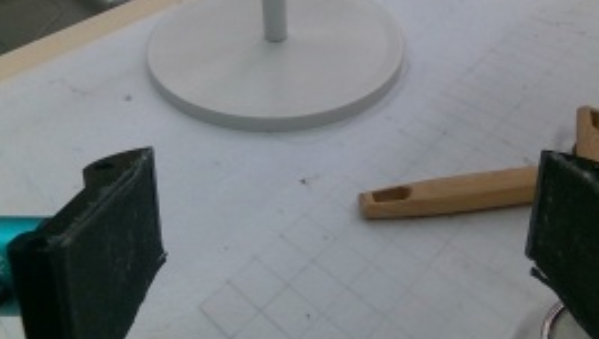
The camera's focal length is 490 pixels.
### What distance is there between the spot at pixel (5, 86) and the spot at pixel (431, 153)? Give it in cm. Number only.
32.1

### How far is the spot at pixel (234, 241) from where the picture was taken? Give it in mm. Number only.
270

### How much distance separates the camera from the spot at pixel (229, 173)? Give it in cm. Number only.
30.6

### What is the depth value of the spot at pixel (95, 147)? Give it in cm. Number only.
32.3

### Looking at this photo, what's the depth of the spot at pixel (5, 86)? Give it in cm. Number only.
36.9

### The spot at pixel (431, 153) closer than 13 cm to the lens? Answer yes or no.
No

